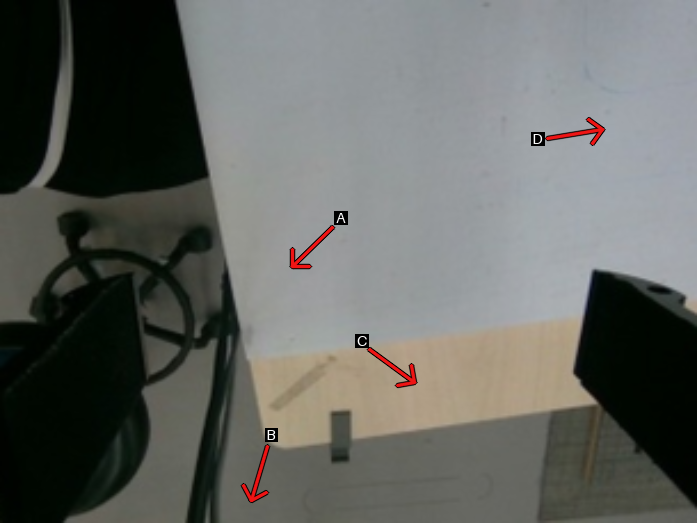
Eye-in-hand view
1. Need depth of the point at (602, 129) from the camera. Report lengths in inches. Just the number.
15.8
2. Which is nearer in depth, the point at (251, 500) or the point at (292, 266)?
point at (292, 266)
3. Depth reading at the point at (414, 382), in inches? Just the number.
19.3
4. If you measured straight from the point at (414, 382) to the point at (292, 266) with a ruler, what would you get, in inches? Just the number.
7.2
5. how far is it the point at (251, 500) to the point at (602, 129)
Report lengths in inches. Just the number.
52.1
